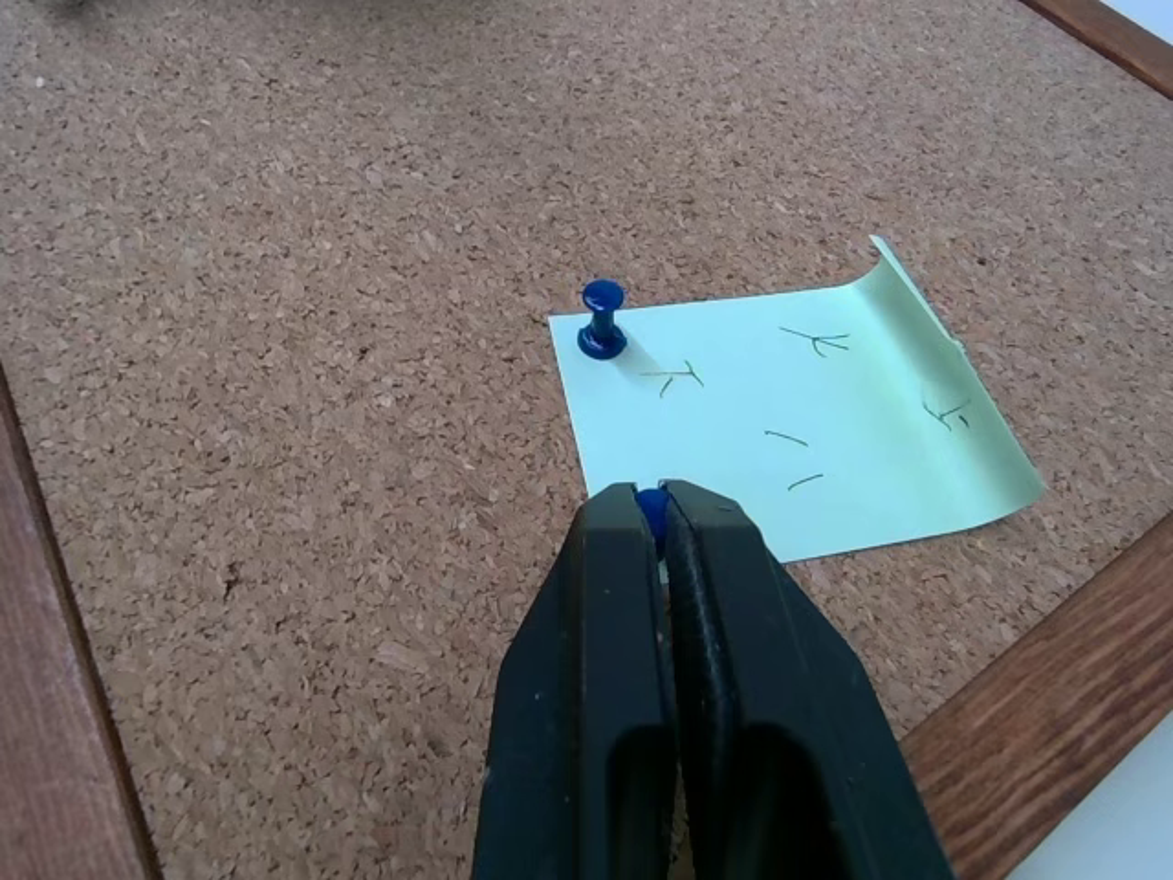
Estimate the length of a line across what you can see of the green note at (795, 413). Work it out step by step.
Real span ≈ 6.8 cm
Edges: (583, 466), (971, 370)
Span in pixels = √((971 - 583)² + (466 - 370)²) = 400 px
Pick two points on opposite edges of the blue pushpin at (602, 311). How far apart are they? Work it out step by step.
Real span ≈ 1.3 cm
Edges: (602, 279), (602, 358)
Span in pixels = 358 - 279 = 79 px
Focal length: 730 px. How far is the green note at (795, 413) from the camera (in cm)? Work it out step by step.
Depth = focal length · real span / span in pixels = 730 · 6.8 / 400 = 12.4 cm
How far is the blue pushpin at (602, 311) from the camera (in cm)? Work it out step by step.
Depth = focal length · real span / span in pixels = 730 · 1.3 / 79 = 12.0 cm
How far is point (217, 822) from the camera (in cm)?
8.4
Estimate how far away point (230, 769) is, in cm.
8.7
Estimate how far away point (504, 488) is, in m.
0.110
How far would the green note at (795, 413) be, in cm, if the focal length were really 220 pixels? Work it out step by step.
Depth = focal length · real span / span in pixels = 220 · 6.8 / 400 = 3.7 cm
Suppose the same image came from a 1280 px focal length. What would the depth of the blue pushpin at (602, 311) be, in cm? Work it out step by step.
Depth = focal length · real span / span in pixels = 1280 · 1.3 / 79 = 21.1 cm
